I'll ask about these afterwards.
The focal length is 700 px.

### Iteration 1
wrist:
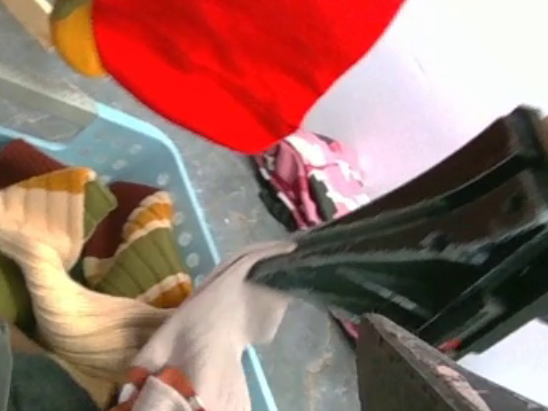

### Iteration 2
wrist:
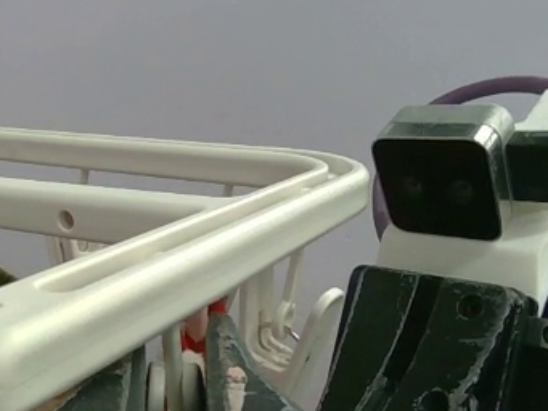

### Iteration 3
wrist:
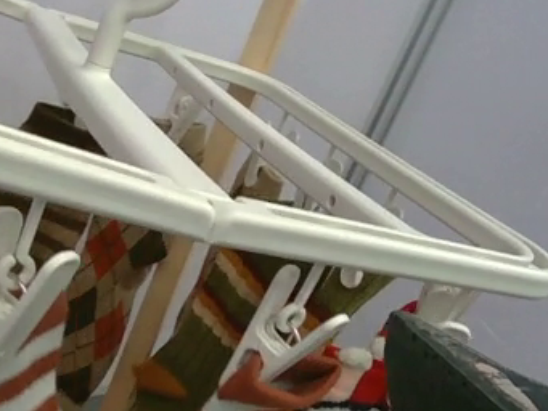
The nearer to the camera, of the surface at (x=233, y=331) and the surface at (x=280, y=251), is the surface at (x=280, y=251).
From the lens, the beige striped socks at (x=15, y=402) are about 0.226 m away.
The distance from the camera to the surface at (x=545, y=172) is 0.894 m.
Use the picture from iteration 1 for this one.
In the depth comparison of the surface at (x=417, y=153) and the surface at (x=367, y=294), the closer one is the surface at (x=367, y=294).
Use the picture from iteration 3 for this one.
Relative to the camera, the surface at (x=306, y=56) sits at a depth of 0.879 m.
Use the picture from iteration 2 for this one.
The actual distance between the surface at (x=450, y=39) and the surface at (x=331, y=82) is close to 0.132 m.
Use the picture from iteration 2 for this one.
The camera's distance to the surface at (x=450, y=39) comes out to 0.780 m.
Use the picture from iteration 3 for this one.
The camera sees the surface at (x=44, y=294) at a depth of 0.209 m.
